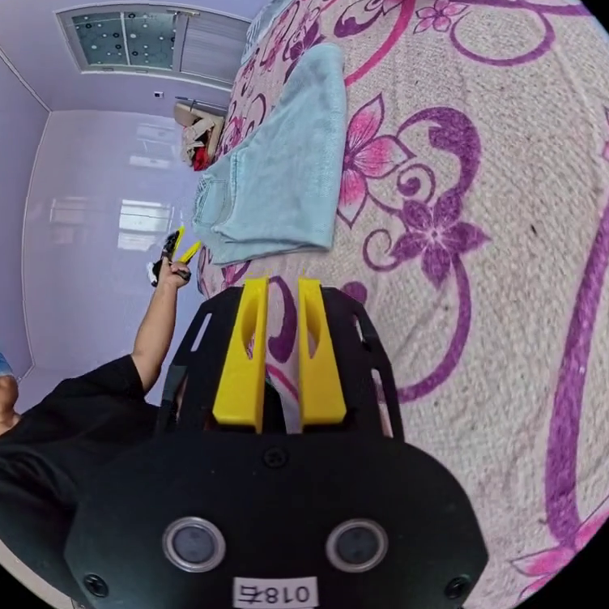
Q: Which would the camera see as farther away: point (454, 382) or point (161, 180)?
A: point (161, 180)
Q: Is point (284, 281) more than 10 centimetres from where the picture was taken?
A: yes
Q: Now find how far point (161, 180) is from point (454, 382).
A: around 267.1 centimetres
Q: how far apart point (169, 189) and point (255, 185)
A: around 227.3 centimetres
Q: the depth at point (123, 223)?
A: around 177.4 centimetres
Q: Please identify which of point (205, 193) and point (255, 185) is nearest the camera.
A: point (255, 185)
